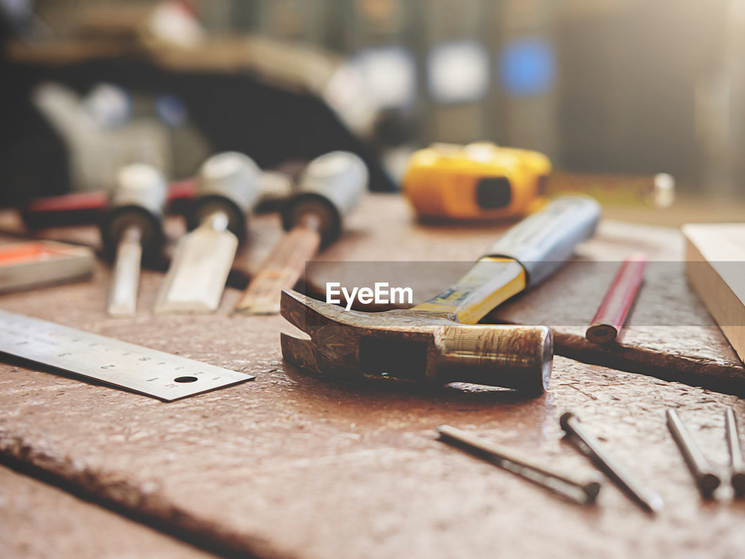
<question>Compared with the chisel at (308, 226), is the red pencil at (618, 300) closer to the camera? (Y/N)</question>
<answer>Y</answer>
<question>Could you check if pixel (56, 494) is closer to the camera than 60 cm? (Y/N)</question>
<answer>Y</answer>
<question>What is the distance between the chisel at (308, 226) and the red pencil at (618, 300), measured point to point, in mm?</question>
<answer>The distance of the chisel at (308, 226) from the red pencil at (618, 300) is about 238 mm.</answer>
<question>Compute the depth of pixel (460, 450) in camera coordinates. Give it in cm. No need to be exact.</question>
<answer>From the viewpoint of this photo, pixel (460, 450) is 36 cm away.</answer>
